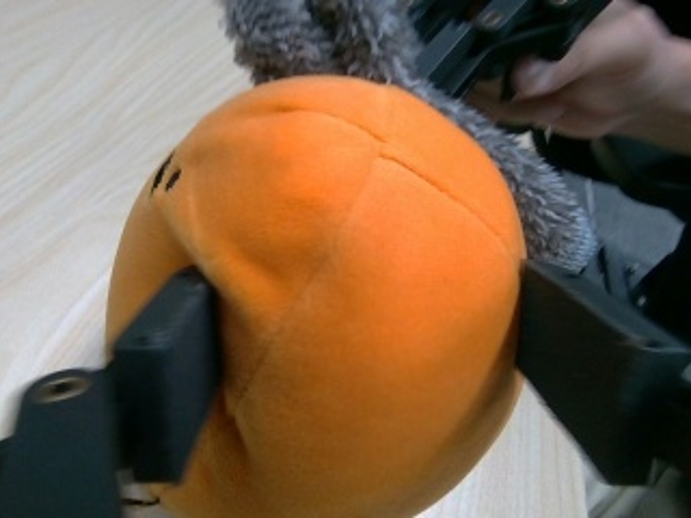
depth reading for the ball at pixel (337, 283) (metres) = 0.074
point (372, 400) distance from lens (metres) = 0.076
point (396, 238) camera distance (metres) = 0.075
point (638, 29) / the ball at pixel (337, 283) distance (metres) = 0.200
camera depth of point (268, 318) (metres) = 0.076
